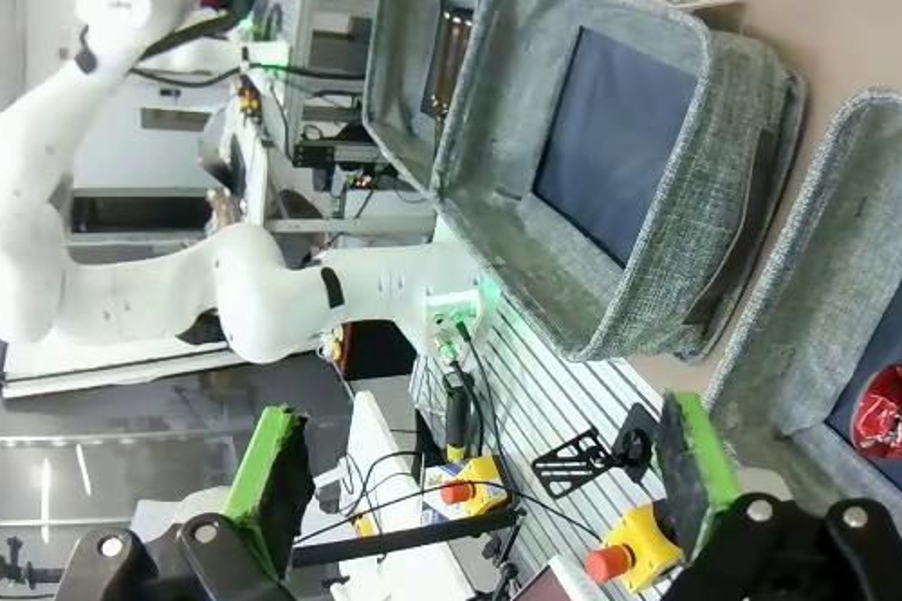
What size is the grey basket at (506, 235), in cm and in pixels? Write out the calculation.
True size ≈ 22.6 cm
Edges: (561, 352), (657, 4)
Size in pixels = √((657 - 561)² + (352 - 4)²) = 361 px
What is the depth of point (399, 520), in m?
1.065
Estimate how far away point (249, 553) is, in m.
0.100
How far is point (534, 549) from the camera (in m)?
0.881
